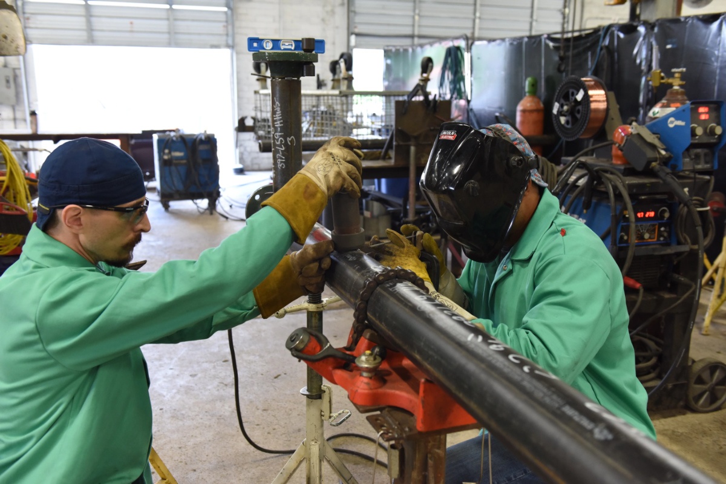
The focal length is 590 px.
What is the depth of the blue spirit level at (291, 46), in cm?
137.5
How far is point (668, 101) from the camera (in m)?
2.992
